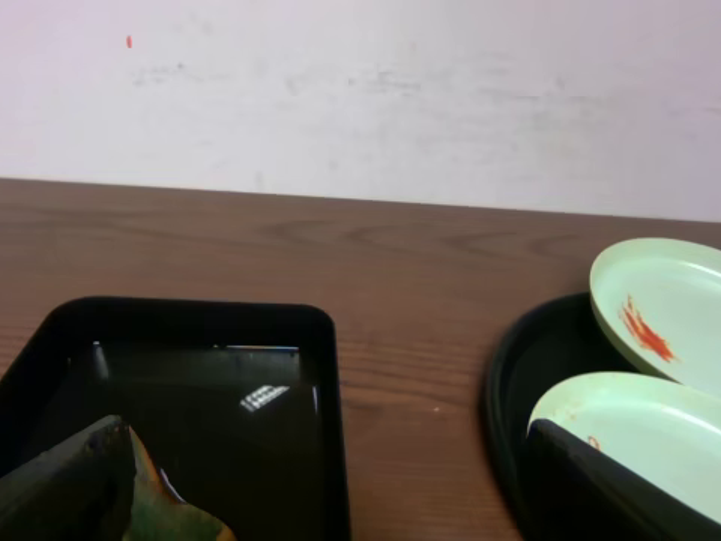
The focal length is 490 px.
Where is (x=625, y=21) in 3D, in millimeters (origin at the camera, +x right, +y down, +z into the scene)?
(274, -258, 522)

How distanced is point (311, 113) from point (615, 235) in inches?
14.94

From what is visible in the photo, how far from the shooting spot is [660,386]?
0.34 metres

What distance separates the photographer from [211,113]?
0.53 meters

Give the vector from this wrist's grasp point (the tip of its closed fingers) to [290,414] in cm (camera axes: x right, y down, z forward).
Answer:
(-3.7, 5.7, 21.1)

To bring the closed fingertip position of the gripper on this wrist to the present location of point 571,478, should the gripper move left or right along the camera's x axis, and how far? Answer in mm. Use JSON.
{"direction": "right", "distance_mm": 41}

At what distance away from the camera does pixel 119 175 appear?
0.56m

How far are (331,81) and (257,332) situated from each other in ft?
1.01

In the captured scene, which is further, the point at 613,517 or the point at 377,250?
the point at 377,250

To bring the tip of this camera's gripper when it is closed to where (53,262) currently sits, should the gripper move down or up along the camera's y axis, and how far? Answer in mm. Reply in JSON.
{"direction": "up", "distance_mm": 41}

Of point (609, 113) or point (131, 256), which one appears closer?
point (131, 256)

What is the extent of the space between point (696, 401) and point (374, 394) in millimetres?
208

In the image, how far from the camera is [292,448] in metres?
0.28

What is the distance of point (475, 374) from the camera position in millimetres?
358

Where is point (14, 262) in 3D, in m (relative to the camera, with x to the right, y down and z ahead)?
(-0.308, -0.007, 0.411)

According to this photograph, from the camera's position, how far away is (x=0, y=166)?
53.8 cm

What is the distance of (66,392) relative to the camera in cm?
29.6

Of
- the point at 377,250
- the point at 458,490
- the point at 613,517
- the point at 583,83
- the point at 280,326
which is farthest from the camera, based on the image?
the point at 583,83

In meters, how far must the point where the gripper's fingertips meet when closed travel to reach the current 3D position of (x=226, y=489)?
0.19

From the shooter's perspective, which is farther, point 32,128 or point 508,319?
point 32,128

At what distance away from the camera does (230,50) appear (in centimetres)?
49.5

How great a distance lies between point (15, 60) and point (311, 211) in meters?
0.34

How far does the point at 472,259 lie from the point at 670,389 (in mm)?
215

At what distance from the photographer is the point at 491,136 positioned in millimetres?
576

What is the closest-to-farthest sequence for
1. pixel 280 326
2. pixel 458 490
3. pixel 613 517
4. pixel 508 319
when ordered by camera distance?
1. pixel 613 517
2. pixel 458 490
3. pixel 280 326
4. pixel 508 319

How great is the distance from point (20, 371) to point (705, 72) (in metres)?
0.70

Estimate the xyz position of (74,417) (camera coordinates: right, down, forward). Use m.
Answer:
(-0.173, 0.089, 0.282)
